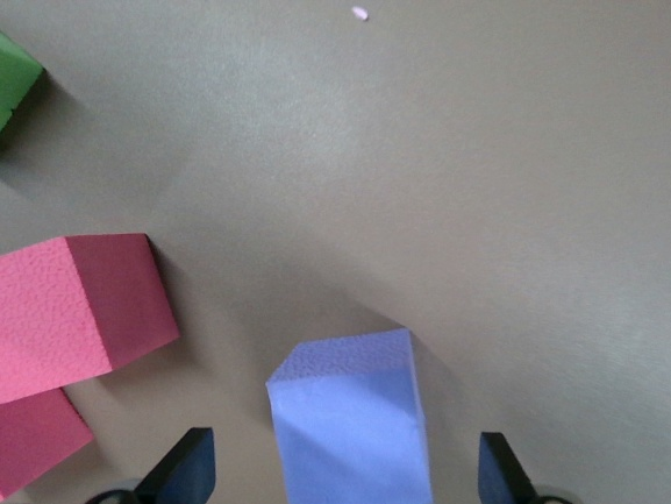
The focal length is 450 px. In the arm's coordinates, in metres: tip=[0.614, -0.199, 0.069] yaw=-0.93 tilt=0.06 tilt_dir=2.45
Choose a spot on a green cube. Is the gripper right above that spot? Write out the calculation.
Green cube: pixel (21, 70)
Where the gripper would land: (352, 436)
Offset right in the image ≈ -0.166 m
Offset up in the image ≈ 0.165 m
Image right, in the arm's axes = (cos(yaw), sin(yaw)) = (cos(-0.93), sin(-0.93)) = (0.598, -0.802)
Image up, in the arm's axes = (-sin(yaw), cos(yaw)) = (0.802, 0.598)
Move = offset right × image right + offset up × image up = -0.166 × (0.598, -0.802) + 0.165 × (0.802, 0.598) = (0.033, 0.232) m
New position = tip + move = (0.614, -0.199) + (0.033, 0.232) = (0.647, 0.033) m
Distance to move = √(0.033² + 0.232²) = 0.234 m
Lined up (within 0.02 m)? 0.234 ≥ 0.02, so no
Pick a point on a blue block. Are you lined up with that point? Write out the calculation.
Blue block: pixel (347, 413)
Where the gripper would land: (352, 436)
Offset right in the image ≈ -0.002 m
Offset up in the image ≈ 0.009 m
Image right, in the arm's axes = (cos(yaw), sin(yaw)) = (cos(-0.93), sin(-0.93)) = (0.598, -0.802)
Image up, in the arm's axes = (-sin(yaw), cos(yaw)) = (0.802, 0.598)
Move = offset right × image right + offset up × image up = -0.002 × (0.598, -0.802) + 0.009 × (0.802, 0.598) = (0.006, 0.007) m
New position = tip + move = (0.614, -0.199) + (0.006, 0.007) = (0.620, -0.192) m
Distance to move = √(0.006² + 0.007²) = 0.009 m
Lined up (within 0.02 m)? 0.009 < 0.02, so yes
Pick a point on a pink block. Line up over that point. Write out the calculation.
Pink block: pixel (84, 303)
Where the gripper would land: (352, 436)
Offset right in the image ≈ -0.110 m
Offset up in the image ≈ 0.055 m
Image right, in the arm's axes = (cos(yaw), sin(yaw)) = (cos(-0.93), sin(-0.93)) = (0.598, -0.802)
Image up, in the arm's axes = (-sin(yaw), cos(yaw)) = (0.802, 0.598)
Move = offset right × image right + offset up × image up = -0.110 × (0.598, -0.802) + 0.055 × (0.802, 0.598) = (-0.022, 0.121) m
New position = tip + move = (0.614, -0.199) + (-0.022, 0.121) = (0.592, -0.078) m
Distance to move = √((-0.022)² + 0.121²) = 0.123 m
Lined up before moving (within 0.02 m)? 0.123 ≥ 0.02, so no
